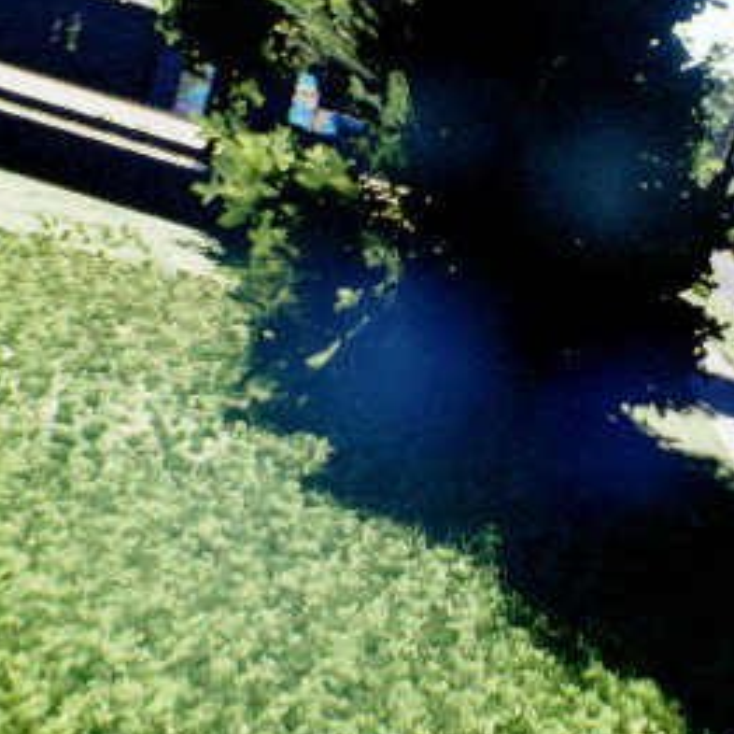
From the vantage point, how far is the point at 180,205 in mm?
13679

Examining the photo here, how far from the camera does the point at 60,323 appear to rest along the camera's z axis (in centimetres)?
753

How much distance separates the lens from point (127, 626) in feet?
13.5

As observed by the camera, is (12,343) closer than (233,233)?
Yes

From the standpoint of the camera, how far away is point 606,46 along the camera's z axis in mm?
6870

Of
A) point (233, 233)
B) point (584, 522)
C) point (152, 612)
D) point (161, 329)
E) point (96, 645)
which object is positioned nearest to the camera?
point (96, 645)

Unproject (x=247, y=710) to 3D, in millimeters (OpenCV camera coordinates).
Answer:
(-422, 1300, 3788)

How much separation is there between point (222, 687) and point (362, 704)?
563 millimetres

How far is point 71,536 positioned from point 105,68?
32.7 m

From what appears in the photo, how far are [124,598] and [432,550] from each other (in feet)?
5.92

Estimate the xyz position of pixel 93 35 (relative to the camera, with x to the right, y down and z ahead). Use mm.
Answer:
(-9854, -12382, 33816)

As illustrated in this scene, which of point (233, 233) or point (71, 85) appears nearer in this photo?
point (233, 233)

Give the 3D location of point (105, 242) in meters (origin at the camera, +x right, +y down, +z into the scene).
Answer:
(-2.92, -1.50, 10.83)

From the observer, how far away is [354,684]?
404 centimetres

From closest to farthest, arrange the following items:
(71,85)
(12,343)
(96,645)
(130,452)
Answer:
1. (96,645)
2. (130,452)
3. (12,343)
4. (71,85)

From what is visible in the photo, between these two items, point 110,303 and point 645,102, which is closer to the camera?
point 645,102

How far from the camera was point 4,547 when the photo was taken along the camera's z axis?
4442mm

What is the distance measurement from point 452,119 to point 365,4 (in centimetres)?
133

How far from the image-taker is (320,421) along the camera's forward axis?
6.97 meters

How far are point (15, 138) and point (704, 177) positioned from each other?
10.3m

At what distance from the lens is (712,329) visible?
7193 millimetres

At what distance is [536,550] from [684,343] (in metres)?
2.51

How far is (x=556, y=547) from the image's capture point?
598cm
